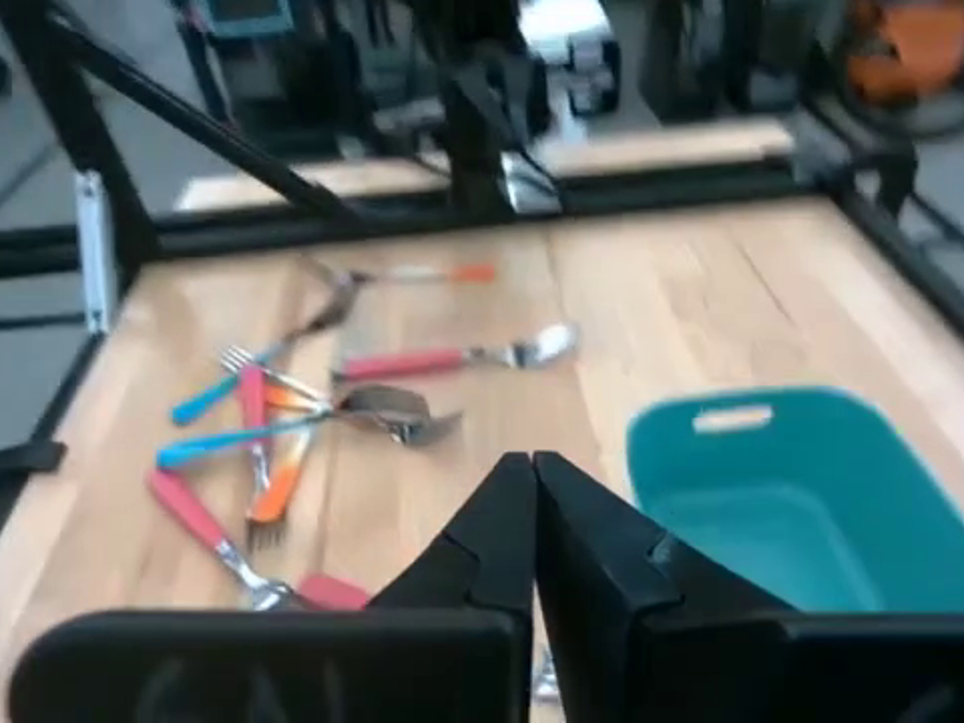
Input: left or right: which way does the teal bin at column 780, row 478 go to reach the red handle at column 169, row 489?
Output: left
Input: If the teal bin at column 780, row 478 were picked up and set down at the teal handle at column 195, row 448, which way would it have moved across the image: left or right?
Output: left
